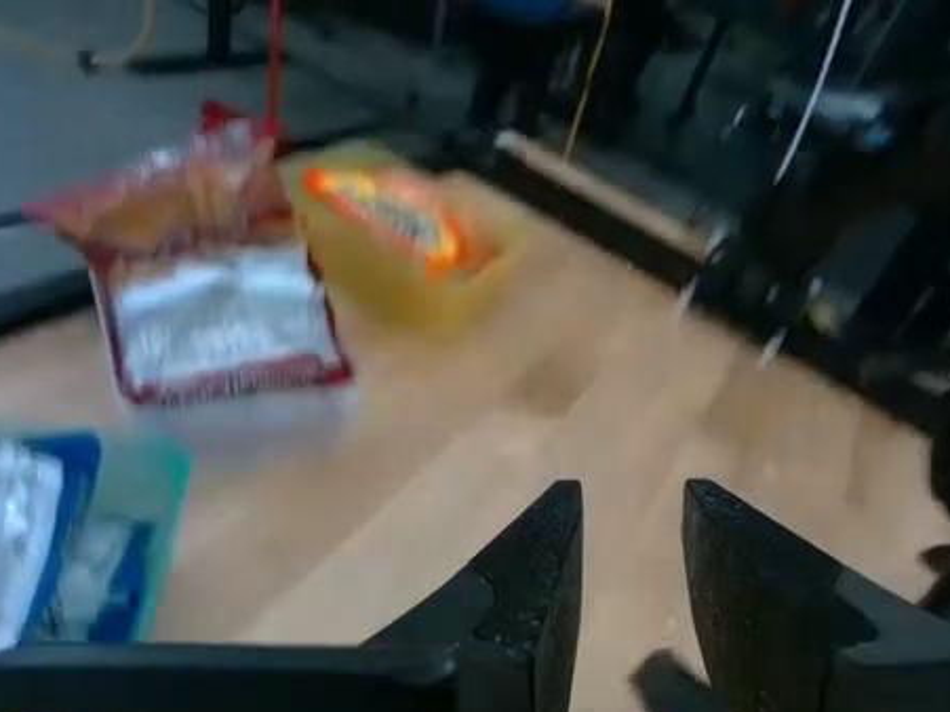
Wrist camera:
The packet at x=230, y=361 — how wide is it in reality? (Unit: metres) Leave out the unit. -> 0.121
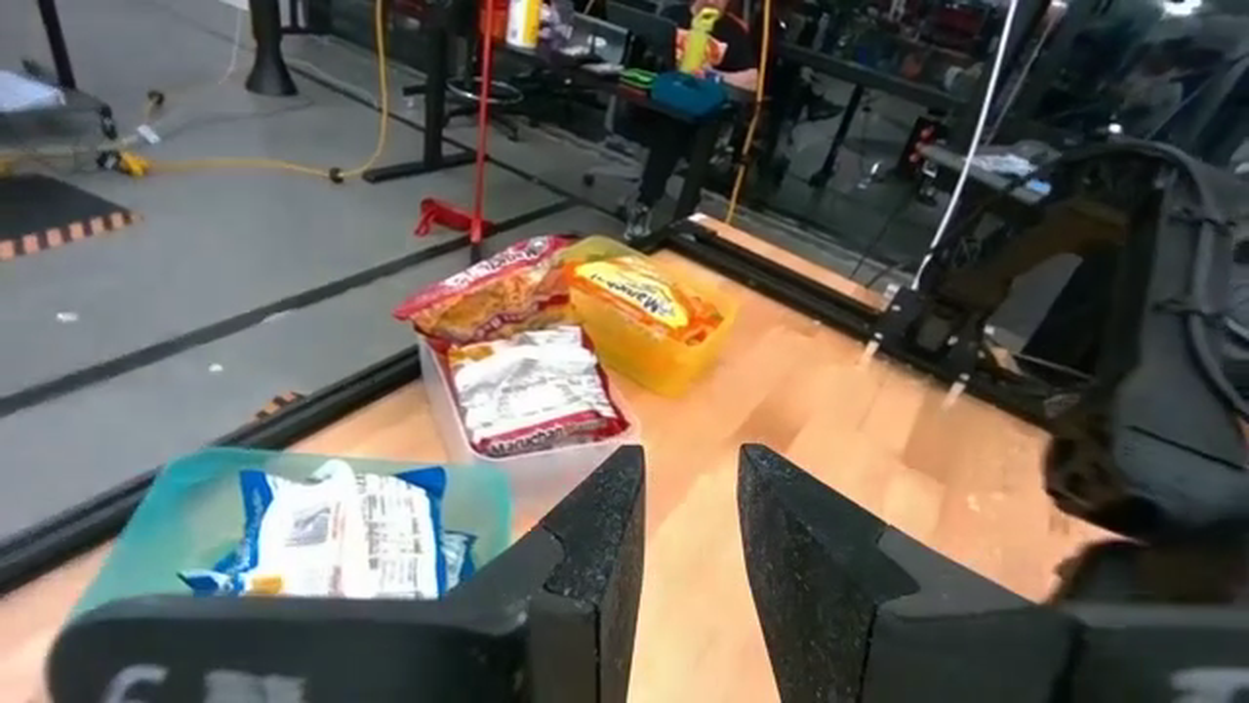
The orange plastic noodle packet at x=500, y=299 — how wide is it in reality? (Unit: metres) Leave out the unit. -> 0.057
